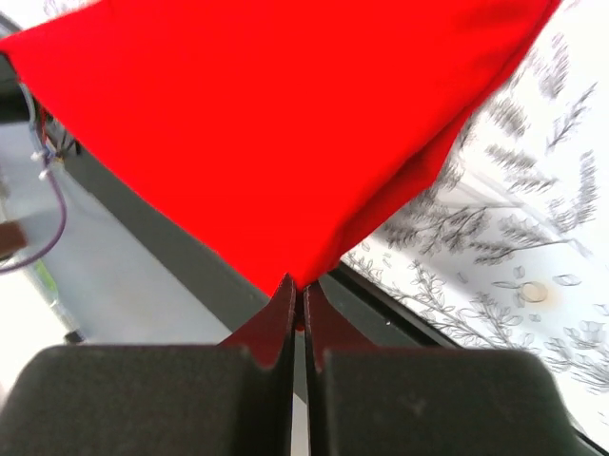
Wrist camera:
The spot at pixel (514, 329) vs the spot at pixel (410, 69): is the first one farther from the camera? Yes
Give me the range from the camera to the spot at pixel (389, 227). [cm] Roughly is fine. 18
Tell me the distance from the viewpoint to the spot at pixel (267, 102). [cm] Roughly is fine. 17
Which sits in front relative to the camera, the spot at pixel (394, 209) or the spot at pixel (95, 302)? spot at pixel (394, 209)
